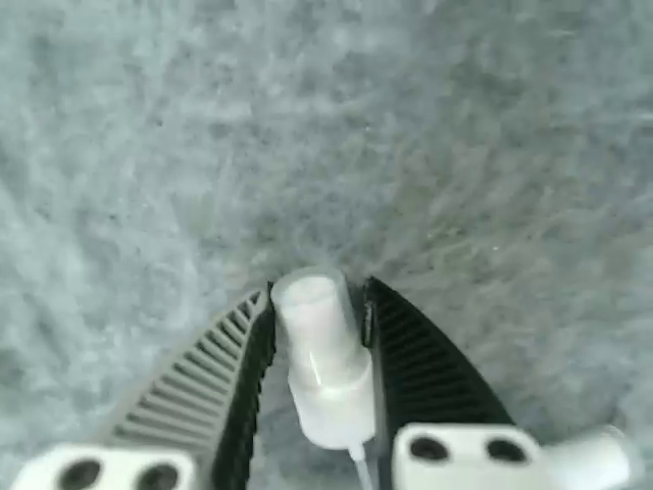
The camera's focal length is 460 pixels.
How far is the spot at [339, 118] located from the spot at [69, 462] (centimeters)? No need to be exact. 8
Which is nearest the camera out of the spot at [649, 110] and the spot at [556, 405]? spot at [649, 110]
I'd like the distance from the camera to the spot at [69, 462]. I need it in centimeters. No need to be exact. 7
distance from camera to the spot at [339, 118] (centimeters)? No need to be exact. 10
